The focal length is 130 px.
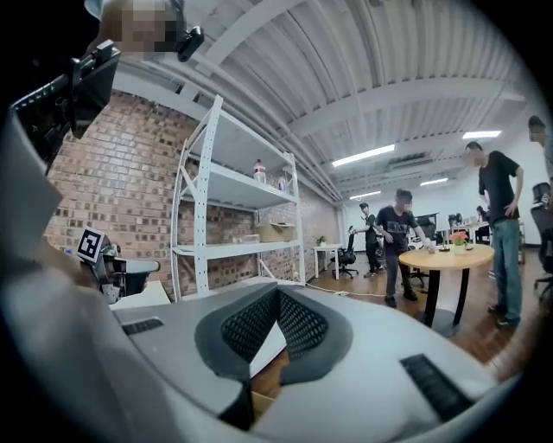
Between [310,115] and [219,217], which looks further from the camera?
[310,115]

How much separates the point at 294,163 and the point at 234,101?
1.006 m

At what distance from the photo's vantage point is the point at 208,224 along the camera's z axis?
46.05 inches

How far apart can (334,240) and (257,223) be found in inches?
164.60

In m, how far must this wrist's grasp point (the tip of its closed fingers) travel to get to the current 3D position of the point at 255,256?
1.554

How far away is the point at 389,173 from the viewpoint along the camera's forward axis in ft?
9.990

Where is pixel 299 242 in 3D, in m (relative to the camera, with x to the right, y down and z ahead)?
(0.206, 0.232, 1.203)

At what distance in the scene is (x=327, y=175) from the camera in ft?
11.309

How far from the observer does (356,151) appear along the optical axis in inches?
106.76

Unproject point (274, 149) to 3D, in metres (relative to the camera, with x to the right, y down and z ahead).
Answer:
(-0.028, -0.625, 1.107)

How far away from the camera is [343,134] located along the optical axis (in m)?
2.186

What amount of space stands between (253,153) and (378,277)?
3.221 m

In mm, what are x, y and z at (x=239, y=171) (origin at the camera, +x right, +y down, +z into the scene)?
(-458, -564, 1508)

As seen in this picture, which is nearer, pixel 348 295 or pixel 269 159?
pixel 269 159

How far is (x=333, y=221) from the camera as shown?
5179 mm

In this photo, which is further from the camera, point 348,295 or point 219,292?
point 348,295

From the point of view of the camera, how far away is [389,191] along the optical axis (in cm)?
391.3

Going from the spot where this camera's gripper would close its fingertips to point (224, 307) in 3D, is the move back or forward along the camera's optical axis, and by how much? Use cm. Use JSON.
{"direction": "back", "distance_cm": 4.6}

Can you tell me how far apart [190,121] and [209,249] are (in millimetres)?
1435

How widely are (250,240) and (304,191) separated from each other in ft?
8.214

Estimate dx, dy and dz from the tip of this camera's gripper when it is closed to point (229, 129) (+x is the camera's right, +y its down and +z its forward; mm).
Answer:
(-353, -718, 731)

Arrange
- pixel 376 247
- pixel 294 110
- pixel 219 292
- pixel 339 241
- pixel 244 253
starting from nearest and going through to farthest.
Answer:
1. pixel 244 253
2. pixel 219 292
3. pixel 294 110
4. pixel 376 247
5. pixel 339 241

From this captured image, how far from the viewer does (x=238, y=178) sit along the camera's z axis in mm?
731

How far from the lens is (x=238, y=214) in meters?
1.470

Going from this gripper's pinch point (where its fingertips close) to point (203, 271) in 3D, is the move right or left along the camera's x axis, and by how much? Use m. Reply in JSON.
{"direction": "left", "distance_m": 0.311}

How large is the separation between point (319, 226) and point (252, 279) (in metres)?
2.727

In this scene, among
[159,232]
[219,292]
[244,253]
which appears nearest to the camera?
[244,253]
